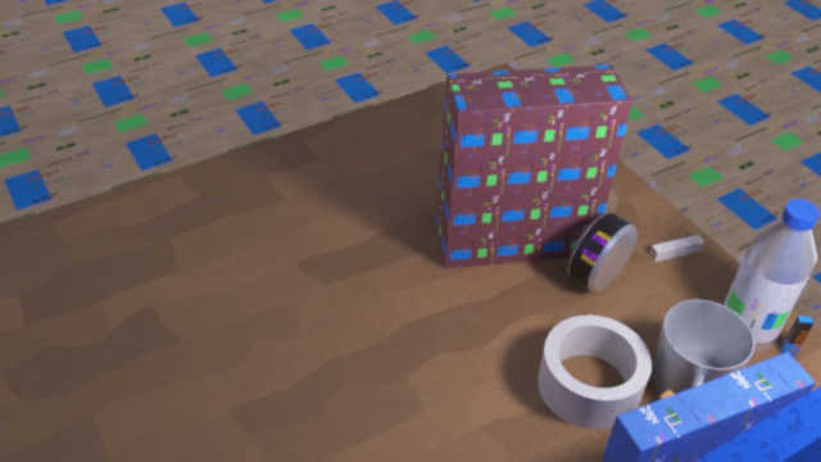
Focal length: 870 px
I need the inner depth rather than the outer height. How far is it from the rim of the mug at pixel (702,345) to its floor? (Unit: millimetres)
71

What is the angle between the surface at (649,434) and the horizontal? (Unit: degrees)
0

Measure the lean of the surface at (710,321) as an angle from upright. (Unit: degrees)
4

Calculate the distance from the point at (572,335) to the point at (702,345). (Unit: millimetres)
139

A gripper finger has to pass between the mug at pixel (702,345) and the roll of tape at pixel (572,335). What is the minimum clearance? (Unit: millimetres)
11

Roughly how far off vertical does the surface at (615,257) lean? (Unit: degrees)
0

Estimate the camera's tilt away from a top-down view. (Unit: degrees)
46

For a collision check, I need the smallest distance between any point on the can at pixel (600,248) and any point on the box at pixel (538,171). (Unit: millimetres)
5

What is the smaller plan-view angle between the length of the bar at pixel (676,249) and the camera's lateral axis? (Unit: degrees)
18

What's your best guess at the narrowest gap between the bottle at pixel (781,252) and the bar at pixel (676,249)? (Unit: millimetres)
85

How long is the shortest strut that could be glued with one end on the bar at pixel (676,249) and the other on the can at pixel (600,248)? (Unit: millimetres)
38

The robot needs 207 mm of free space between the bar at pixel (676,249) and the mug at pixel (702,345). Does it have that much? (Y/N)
N.

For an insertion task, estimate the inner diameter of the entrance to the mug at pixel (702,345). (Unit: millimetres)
82

